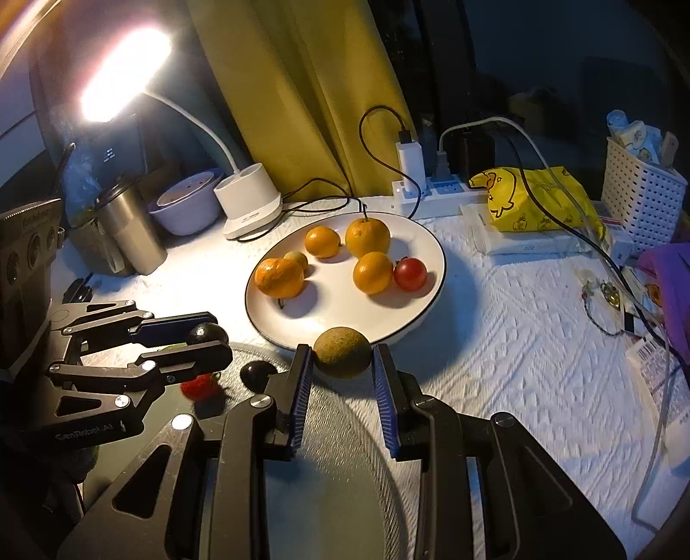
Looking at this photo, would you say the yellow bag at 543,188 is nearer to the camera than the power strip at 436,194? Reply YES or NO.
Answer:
YES
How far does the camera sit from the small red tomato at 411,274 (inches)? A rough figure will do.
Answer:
About 8 inches
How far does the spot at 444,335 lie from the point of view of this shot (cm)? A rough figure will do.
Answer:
About 19 centimetres
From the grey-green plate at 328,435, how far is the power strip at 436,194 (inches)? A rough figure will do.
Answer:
About 11 inches
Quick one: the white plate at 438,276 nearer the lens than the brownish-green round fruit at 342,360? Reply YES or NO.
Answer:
NO
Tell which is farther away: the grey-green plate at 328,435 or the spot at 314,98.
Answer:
The spot at 314,98
